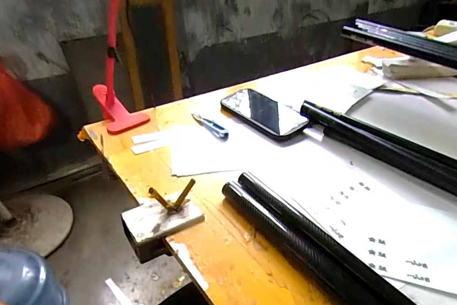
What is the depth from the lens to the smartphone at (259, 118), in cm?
56.9
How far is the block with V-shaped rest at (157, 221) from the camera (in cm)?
37.0
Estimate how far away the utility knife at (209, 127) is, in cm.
53.9
